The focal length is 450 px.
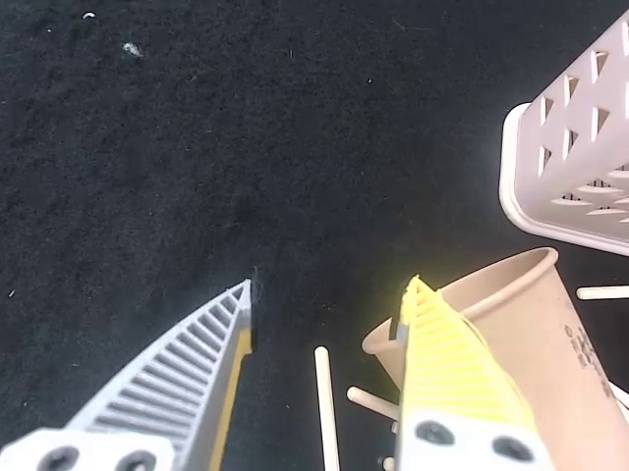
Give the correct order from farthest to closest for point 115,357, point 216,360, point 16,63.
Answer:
point 16,63 → point 115,357 → point 216,360

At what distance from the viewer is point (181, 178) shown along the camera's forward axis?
0.208m

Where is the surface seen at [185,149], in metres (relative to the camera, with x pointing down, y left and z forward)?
(-0.038, 0.056, 0.213)

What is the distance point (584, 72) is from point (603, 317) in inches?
4.46

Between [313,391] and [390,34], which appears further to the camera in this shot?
[390,34]

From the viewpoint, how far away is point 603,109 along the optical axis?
171 mm

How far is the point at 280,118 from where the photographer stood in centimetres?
22.5

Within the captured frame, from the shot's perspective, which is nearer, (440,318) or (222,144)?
(440,318)

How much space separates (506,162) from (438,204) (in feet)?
0.152

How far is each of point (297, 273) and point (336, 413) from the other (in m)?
0.061

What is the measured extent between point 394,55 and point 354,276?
12.8cm

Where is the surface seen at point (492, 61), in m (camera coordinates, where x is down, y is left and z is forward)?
(-0.095, -0.107, 0.253)

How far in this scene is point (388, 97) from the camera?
238mm

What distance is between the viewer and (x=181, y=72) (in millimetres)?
226

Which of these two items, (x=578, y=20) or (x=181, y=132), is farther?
(x=578, y=20)

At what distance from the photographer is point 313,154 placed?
0.726 ft

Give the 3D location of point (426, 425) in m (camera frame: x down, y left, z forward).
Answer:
(0.033, -0.021, 0.075)

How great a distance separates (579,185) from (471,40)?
0.115 metres

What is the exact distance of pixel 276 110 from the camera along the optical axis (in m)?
0.226

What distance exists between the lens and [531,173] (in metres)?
0.215

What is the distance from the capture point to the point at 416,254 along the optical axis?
0.211 m

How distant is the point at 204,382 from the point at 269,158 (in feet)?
0.459

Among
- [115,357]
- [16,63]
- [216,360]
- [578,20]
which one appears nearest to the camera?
[216,360]
